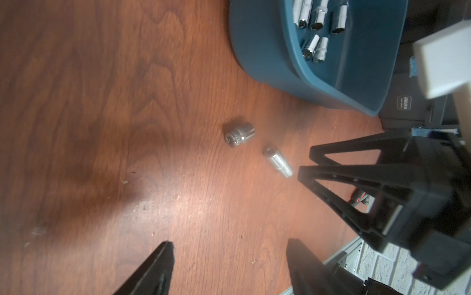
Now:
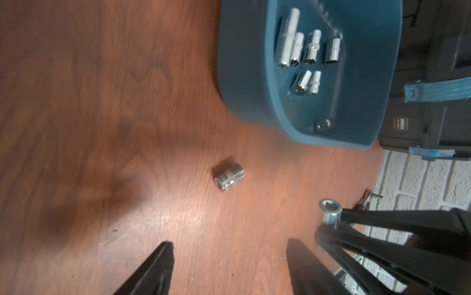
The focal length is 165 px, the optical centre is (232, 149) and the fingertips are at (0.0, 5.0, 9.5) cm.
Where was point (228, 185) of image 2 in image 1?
[239, 141]
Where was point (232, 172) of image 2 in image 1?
[243, 129]
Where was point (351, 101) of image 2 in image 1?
[357, 72]
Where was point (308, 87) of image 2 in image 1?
[315, 53]
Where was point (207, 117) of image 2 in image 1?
[219, 70]
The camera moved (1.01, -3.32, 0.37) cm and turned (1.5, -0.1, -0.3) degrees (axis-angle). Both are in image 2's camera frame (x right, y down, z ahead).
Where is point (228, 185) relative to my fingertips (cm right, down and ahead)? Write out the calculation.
Same point in image 1: (239, 141)
Lens distortion: small
Without the rotation = (239, 141) rotated by (-1.5, 0.1, 0.3) degrees = (239, 145)
Parallax in y = 145 − 185 = -40 px
Pixels from centre = 145 − 149 = -4 px
Depth = (focal length × move down − pixels from centre × move ahead) / parallax = (165 × (-3.32) − (-4) × 0.37) / (-40) = (-547.8 − (-1.48)) / (-40) = -546.32 / (-40) = 13.7 cm
Right of the camera ≈ -0.4 cm
Down from the camera ≈ 2.8 cm
Offset = (right, down, depth) − fingertips = (-0.4, 2.8, 13.7) − (0.0, 5.0, 9.5) = (-0.4, -2.2, 4.2) cm
Between the fingers? no
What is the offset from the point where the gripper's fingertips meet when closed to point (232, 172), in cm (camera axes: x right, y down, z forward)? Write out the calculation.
Same point in image 1: (243, 129)
Lens distortion: small
Without the rotation = (243, 129) rotated by (-1.5, 0.1, 0.3) degrees = (243, 133)
Parallax in y = 133 − 172 = -39 px
Pixels from centre = 133 − 149 = -16 px
Depth = (focal length × move down − pixels from centre × move ahead) / parallax = (165 × (-3.32) − (-16) × 0.37) / (-39) = (-547.8 − (-5.92)) / (-39) = -541.88 / (-39) = 13.9 cm
Right of the camera = (x − centre x) × depth / focal length = (232 − 232) × 13.9 / 165 = 0.0 cm
Down from the camera = (y − centre y) × depth / focal length = (172 − 149) × 13.9 / 165 = 1.9 cm
Offset = (right, down, depth) − fingertips = (0.0, 1.9, 13.9) − (0.0, 5.0, 9.5) = (0.0, -3.1, 4.4) cm
Between the fingers? no
